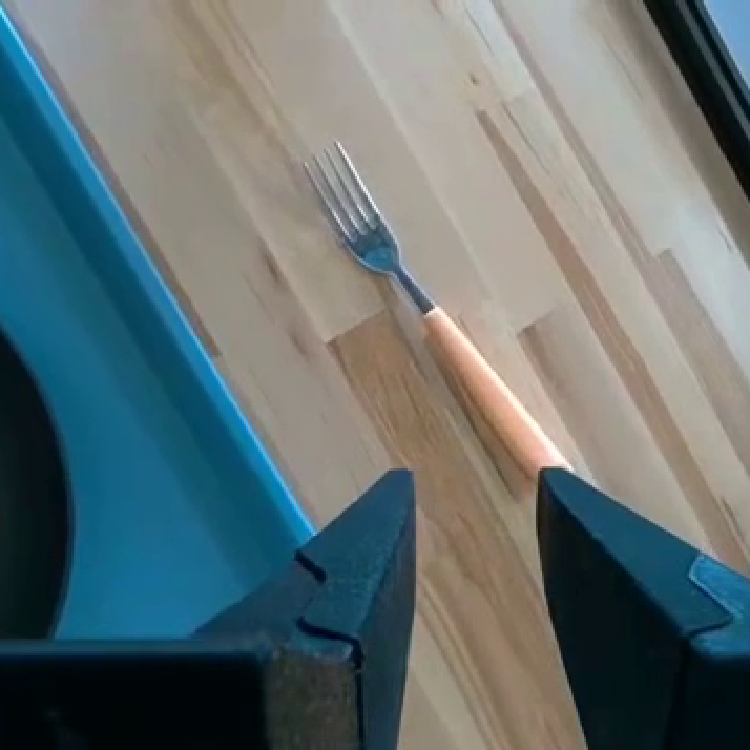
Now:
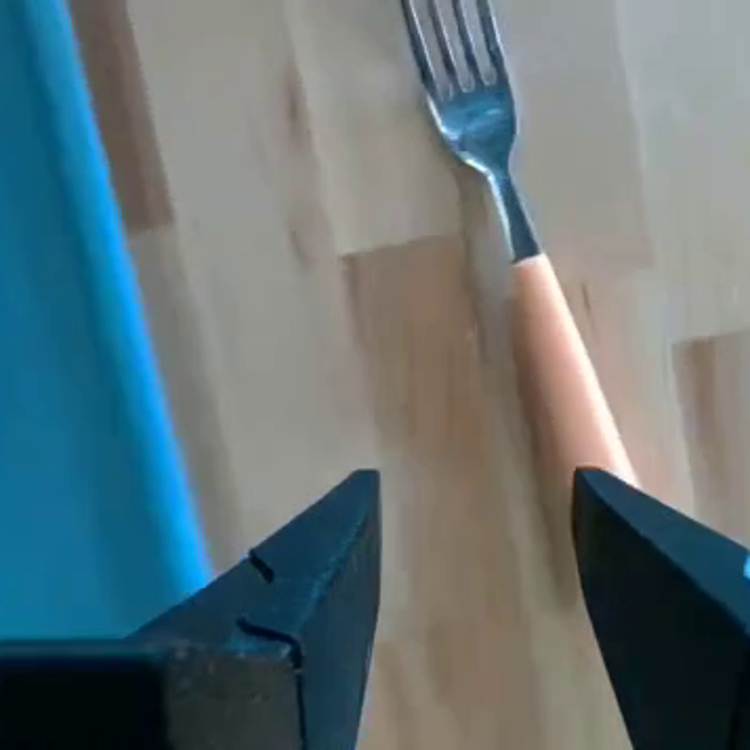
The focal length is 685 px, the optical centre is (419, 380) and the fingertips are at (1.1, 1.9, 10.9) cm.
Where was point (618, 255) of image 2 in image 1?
[472, 296]
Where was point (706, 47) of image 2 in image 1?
[474, 179]
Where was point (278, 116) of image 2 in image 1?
[263, 273]
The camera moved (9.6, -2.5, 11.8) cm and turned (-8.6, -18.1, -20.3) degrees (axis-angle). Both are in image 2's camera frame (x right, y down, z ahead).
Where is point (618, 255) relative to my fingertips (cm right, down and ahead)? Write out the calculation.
In image 1: (472, 296)
Lens distortion: small
With the camera's turn undone = (472, 296) rotated by (8.6, 18.1, 20.3) degrees = (754, 246)
Shift in x = 754 - 618 = 136 px
Pixels from centre = 754 - 419 = 335 px
Depth = (focal length · move right - pixels from centre · move ahead) / shift = (685 · 9.6 - 335 · 11.8) / 136 = (6576 - 3953) / 136 = 2623 / 136 = 19.3 cm
Right of the camera = (x - centre x) · depth / focal length = (618 - 419) · 19.3 / 685 = 5.6 cm
Down from the camera = (y - centre y) · depth / focal length = (255 - 380) · 19.3 / 685 = -3.5 cm
Offset = (right, down, depth) - fingertips = (5.6, -3.5, 19.3) - (1.1, 1.9, 10.9) = (4.5, -5.4, 8.4) cm
Would the fingertips close on that exact spot? no
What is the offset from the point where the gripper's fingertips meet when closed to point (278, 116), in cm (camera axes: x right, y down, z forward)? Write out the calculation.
In image 1: (263, 273)
Lens distortion: small
With the camera's turn undone = (263, 273) rotated by (8.6, 18.1, 20.3) degrees = (543, 157)
Shift in x = 543 - 278 = 265 px
Pixels from centre = 543 - 419 = 124 px
Depth = (focal length · move right - pixels from centre · move ahead) / shift = (685 · 9.6 - 124 · 11.8) / 265 = (6576 - 1463.2) / 265 = 5112.8 / 265 = 19.3 cm
Right of the camera = (x - centre x) · depth / focal length = (278 - 419) · 19.3 / 685 = -4.0 cm
Down from the camera = (y - centre y) · depth / focal length = (116 - 380) · 19.3 / 685 = -7.4 cm
Offset = (right, down, depth) - fingertips = (-4.0, -7.4, 19.3) - (1.1, 1.9, 10.9) = (-5.1, -9.3, 8.4) cm
Would the fingertips close on that exact spot? no
